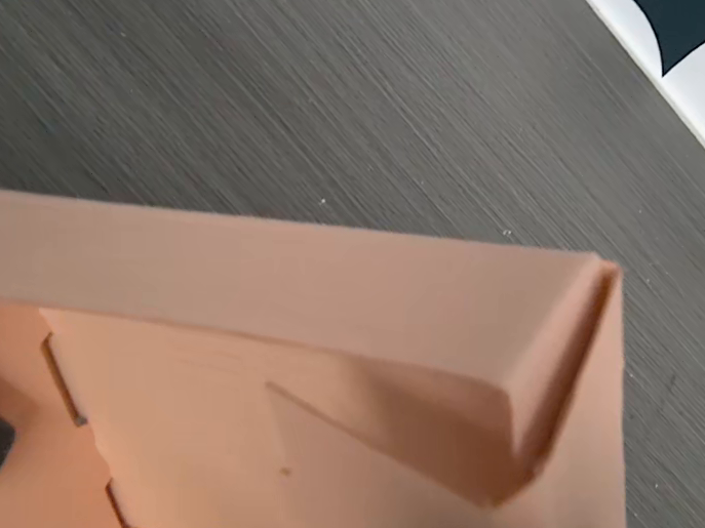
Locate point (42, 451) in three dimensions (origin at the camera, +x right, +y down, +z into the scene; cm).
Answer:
(-6.9, 4.0, 18.2)

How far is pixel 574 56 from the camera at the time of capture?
18.75 inches

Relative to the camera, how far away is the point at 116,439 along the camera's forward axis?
0.579 feet

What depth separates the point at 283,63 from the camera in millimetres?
381

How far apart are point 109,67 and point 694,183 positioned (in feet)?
1.293

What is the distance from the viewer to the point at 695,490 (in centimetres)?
38.8

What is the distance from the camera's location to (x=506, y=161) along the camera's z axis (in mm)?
417

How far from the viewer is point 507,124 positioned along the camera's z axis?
429 mm

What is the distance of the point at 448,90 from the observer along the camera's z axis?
1.375ft

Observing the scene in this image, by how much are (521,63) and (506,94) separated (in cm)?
3.3

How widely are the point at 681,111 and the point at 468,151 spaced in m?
0.255

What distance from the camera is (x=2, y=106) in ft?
1.055

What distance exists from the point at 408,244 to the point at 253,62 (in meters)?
0.293

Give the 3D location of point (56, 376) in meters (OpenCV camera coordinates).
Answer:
(-0.064, 0.023, 0.175)

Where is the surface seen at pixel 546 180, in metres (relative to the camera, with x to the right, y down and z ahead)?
(0.125, -0.050, 0.425)

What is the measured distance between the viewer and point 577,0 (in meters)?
0.500
